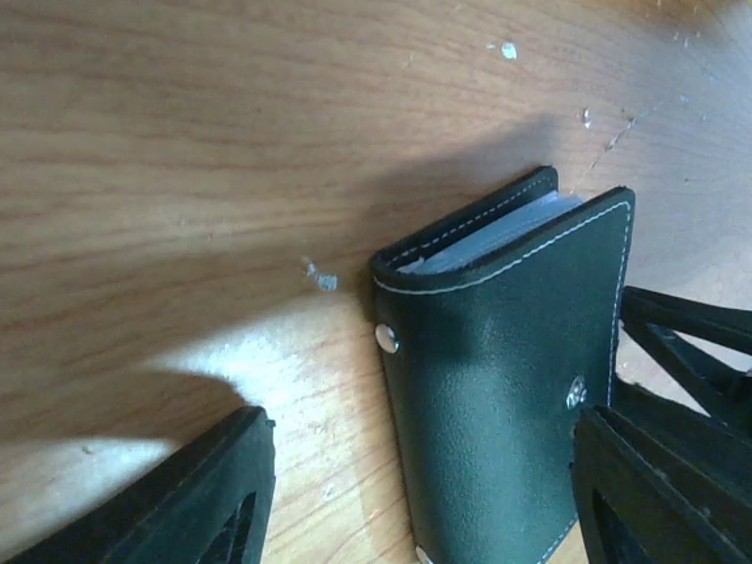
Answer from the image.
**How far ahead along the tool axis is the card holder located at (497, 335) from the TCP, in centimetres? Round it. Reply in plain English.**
Only counting the approach direction, the card holder located at (497, 335) is forward of the fingertip plane by 2 centimetres.

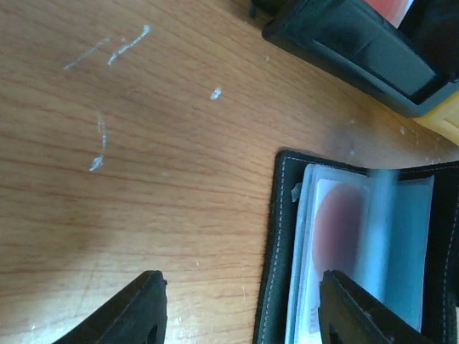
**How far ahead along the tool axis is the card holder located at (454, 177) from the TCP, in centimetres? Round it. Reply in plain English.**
Only counting the approach direction, the card holder located at (454, 177) is forward of the fingertip plane by 6 centimetres.

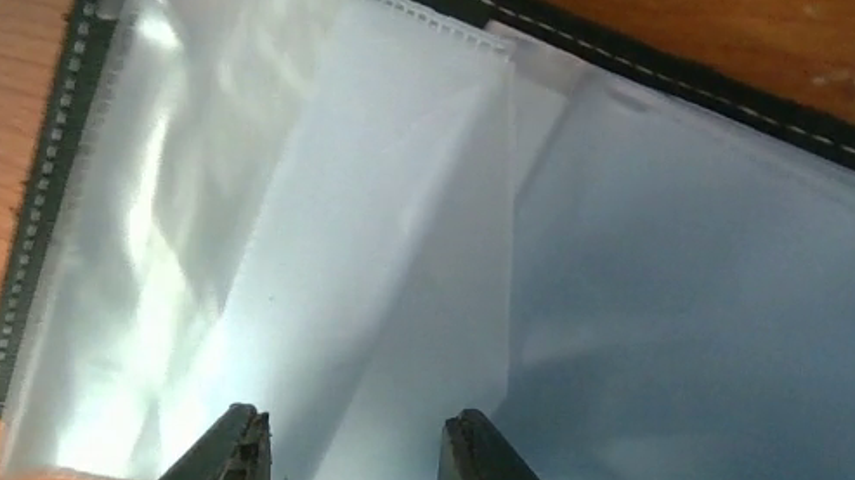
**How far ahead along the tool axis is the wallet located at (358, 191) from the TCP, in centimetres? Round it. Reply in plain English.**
Only counting the approach direction, the wallet located at (358, 191) is forward of the fingertip plane by 2 centimetres.

